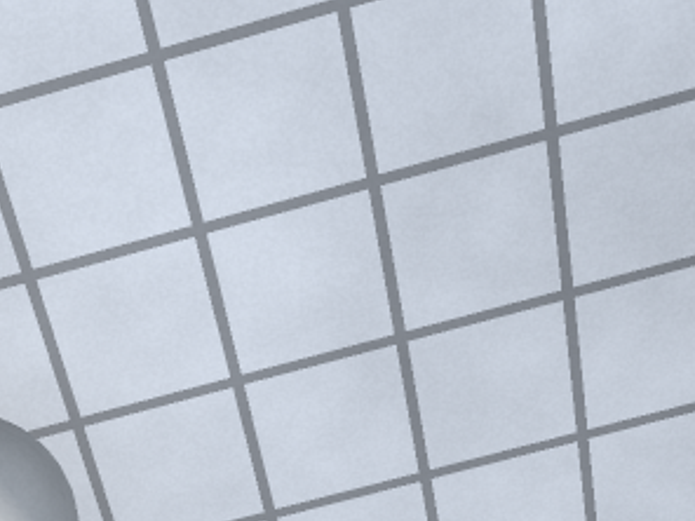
| depth of the spot at x=243, y=146 | 19.2 centimeters |
| the spot at x=583, y=282 depth from viewpoint | 21.9 centimeters |
| the spot at x=325, y=141 depth (from camera) | 19.6 centimeters |
| distance camera to the spot at x=578, y=85 | 20.4 centimeters |
| lens-to-spot at x=374, y=90 distance | 19.5 centimeters |
| the spot at x=336, y=386 distance to camera | 21.4 centimeters |
| estimated 3D distance, the spot at x=374, y=90 to the spot at x=578, y=85 | 3.6 centimeters |
